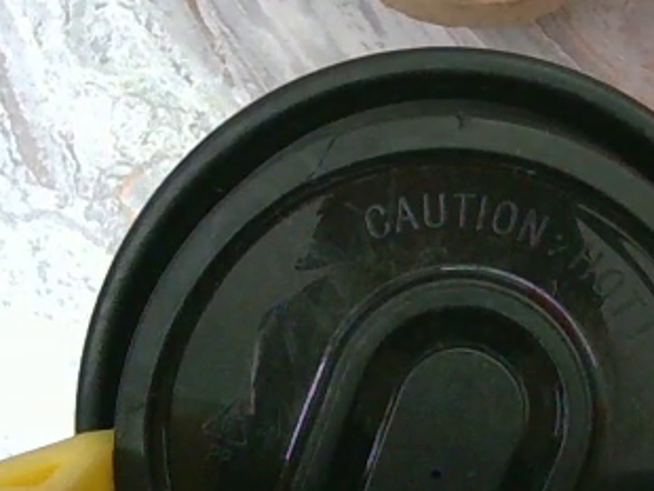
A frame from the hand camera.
Q1. What is the depth value of the takeout coffee at <446, 369>?
A1. 8.8 cm

Q2. Could you estimate how far the spot at <114, 342> is from the camera?
A2. 10.0 cm

Q3. What's the distance from my viewpoint to the spot at <340, 159>?
A3. 8.9 cm

Q4. The spot at <114, 342> from the takeout coffee at <446, 369>, distance?
A4. 3.9 cm

